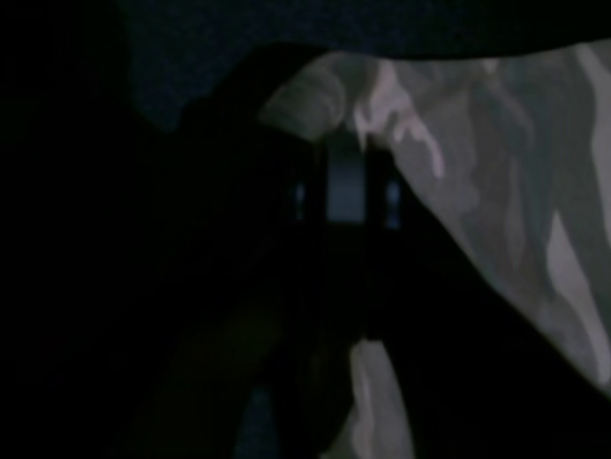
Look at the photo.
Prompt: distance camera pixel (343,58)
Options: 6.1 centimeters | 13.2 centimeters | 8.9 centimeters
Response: 13.2 centimeters

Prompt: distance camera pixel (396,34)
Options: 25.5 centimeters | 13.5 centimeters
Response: 13.5 centimeters

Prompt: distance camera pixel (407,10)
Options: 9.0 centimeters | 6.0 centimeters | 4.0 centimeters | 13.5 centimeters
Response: 13.5 centimeters

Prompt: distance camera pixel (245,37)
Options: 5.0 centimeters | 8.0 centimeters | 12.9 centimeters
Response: 12.9 centimeters

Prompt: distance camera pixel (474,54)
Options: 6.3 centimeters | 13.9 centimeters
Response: 13.9 centimeters

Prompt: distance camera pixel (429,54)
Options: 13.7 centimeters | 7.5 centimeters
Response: 13.7 centimeters

